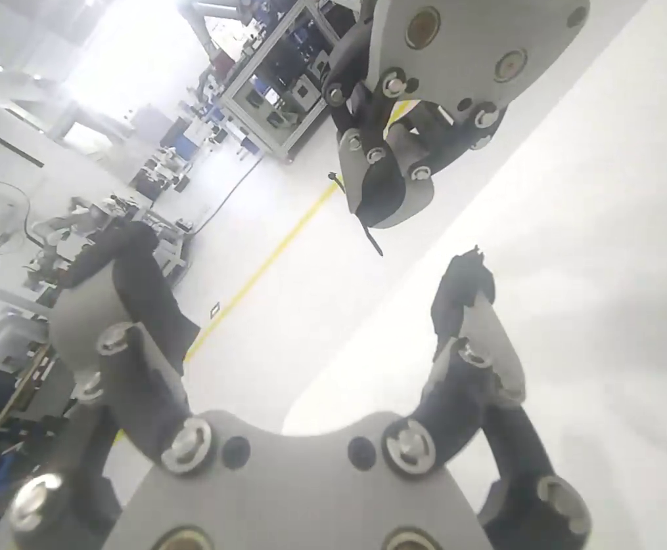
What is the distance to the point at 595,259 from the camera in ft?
0.970

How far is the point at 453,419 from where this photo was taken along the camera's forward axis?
7.6 cm

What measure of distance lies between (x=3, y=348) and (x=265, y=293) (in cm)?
312.7

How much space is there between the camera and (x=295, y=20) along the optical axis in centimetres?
252.4

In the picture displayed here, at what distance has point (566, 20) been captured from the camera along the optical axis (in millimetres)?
104

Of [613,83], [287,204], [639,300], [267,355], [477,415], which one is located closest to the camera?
[477,415]

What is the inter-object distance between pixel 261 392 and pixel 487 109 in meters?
1.625

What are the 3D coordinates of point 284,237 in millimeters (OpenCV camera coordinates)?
(-404, -312, 2262)

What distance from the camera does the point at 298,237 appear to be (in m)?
2.107

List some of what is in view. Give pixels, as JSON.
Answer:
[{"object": "zip tie", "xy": [371, 233]}]

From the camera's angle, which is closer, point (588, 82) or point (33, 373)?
point (588, 82)

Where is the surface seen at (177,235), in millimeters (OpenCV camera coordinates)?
(-2309, -600, 4047)

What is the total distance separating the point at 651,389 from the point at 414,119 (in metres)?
0.252

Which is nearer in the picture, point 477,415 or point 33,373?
point 477,415

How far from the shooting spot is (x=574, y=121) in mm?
375

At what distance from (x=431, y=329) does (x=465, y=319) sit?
27.5 centimetres

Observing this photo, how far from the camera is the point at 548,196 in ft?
1.153

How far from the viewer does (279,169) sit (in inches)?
124.42
